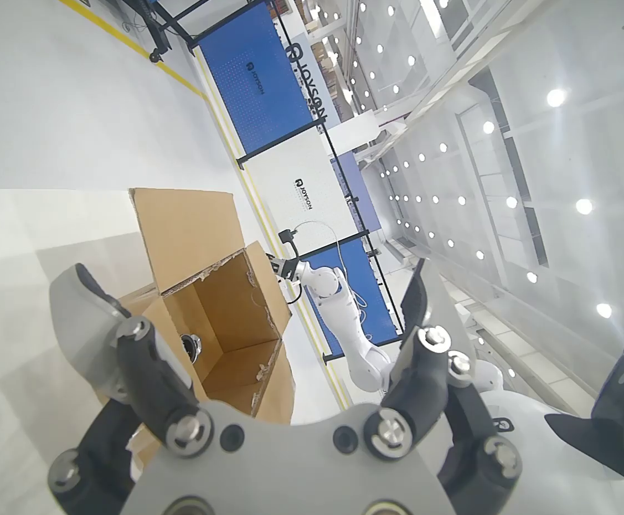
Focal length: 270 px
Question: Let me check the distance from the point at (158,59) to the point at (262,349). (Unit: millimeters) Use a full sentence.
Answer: The distance from the point at (158,59) to the point at (262,349) is 2662 mm.

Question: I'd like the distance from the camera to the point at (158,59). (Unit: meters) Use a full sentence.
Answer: The point at (158,59) has a depth from the camera of 2.037 m.

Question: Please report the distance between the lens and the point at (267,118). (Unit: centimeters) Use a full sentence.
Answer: From the lens, the point at (267,118) is about 300.9 cm away.

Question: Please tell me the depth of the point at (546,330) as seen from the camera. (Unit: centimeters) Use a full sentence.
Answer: In camera coordinates, the point at (546,330) has a depth of 517.6 cm.

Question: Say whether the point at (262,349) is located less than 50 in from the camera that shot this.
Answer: Yes

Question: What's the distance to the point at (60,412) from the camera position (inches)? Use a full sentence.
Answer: The depth of the point at (60,412) is 10.6 in.

